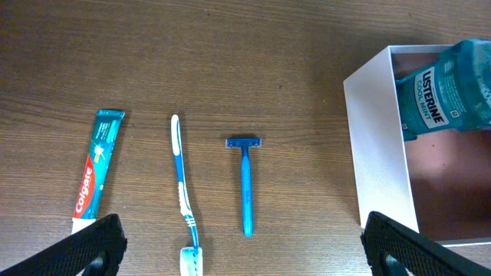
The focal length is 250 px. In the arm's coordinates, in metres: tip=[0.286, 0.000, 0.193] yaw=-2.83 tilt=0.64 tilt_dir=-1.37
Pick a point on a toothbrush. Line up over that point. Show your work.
Toothbrush: at (192, 253)
Going straight down, the gripper lands at: (230, 198)
Gap right in the picture ≈ -0.041 m
Gap up in the picture ≈ -0.058 m
Picture right, in the arm's axes = (cos(yaw), sin(yaw)) = (cos(-2.83), sin(-2.83)) = (-0.952, -0.307)
Picture up, in the arm's axes = (-sin(yaw), cos(yaw)) = (0.307, -0.952)
Move = gap right * picture right + gap up * picture up = -0.041 * (-0.952, -0.307) + (-0.058) * (0.307, -0.952) = (0.021, 0.068) m
Target = tip + move = (0.286, 0.000) + (0.021, 0.068) = (0.307, 0.068) m
Distance to move = sqrt(0.021^2 + 0.068^2) = 0.071 m
Already lined up (within 0.02 m)? 0.071 >= 0.02, so no
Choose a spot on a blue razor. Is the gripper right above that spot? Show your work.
Blue razor: at (242, 142)
Going straight down, the gripper lands at: (230, 198)
Gap right in the picture ≈ 0.014 m
Gap up in the picture ≈ 0.065 m
Picture right, in the arm's axes = (cos(yaw), sin(yaw)) = (cos(-2.83), sin(-2.83)) = (-0.952, -0.307)
Picture up, in the arm's axes = (-sin(yaw), cos(yaw)) = (0.307, -0.952)
Move = gap right * picture right + gap up * picture up = 0.014 * (-0.952, -0.307) + 0.065 * (0.307, -0.952) = (0.007, -0.066) m
Target = tip + move = (0.286, 0.000) + (0.007, -0.066) = (0.293, -0.066) m
Distance to move = sqrt(0.007^2 + (-0.066)^2) = 0.066 m
Lined up (within 0.02 m)? 0.066 >= 0.02, so no
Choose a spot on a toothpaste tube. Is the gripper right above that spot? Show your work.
Toothpaste tube: at (108, 117)
Going straight down, the gripper lands at: (230, 198)
Gap right in the picture ≈ -0.143 m
Gap up in the picture ≈ 0.092 m
Picture right, in the arm's axes = (cos(yaw), sin(yaw)) = (cos(-2.83), sin(-2.83)) = (-0.952, -0.307)
Picture up, in the arm's axes = (-sin(yaw), cos(yaw)) = (0.307, -0.952)
Move = gap right * picture right + gap up * picture up = -0.143 * (-0.952, -0.307) + 0.092 * (0.307, -0.952) = (0.164, -0.044) m
Target = tip + move = (0.286, 0.000) + (0.164, -0.044) = (0.450, -0.044) m
Distance to move = sqrt(0.164^2 + (-0.044)^2) = 0.170 m
Lined up (within 0.02 m)? 0.170 >= 0.02, so no
